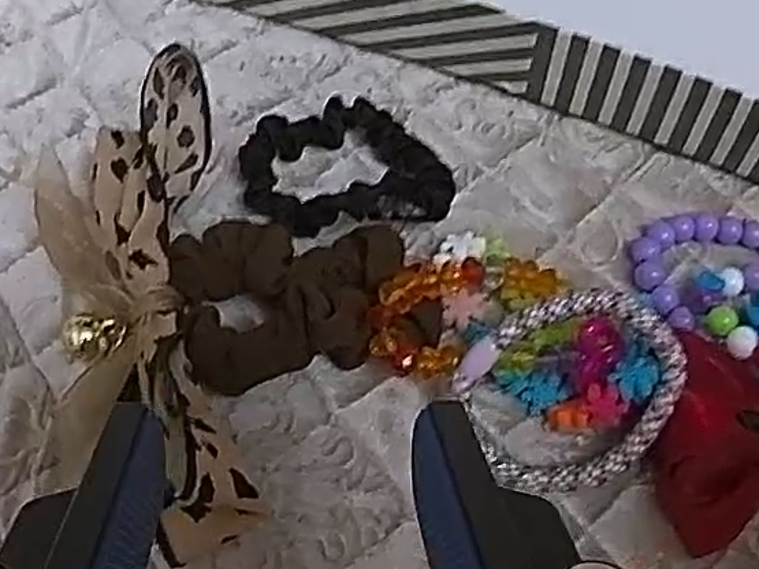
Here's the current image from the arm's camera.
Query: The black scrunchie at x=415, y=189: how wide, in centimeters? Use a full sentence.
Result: The width across the black scrunchie at x=415, y=189 works out to 6.2 cm.
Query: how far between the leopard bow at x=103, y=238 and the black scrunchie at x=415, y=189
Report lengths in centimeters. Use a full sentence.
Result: The actual distance between the leopard bow at x=103, y=238 and the black scrunchie at x=415, y=189 is close to 9.5 cm.
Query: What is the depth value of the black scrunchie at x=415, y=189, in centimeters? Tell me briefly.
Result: The depth of the black scrunchie at x=415, y=189 is 25.7 cm.
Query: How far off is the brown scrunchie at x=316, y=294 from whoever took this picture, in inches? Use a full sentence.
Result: Seen from the camera, the brown scrunchie at x=316, y=294 lies at a depth of 8.7 in.
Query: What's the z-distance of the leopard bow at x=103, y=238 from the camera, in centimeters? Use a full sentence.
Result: The z-distance from the camera to the leopard bow at x=103, y=238 is 23.8 cm.
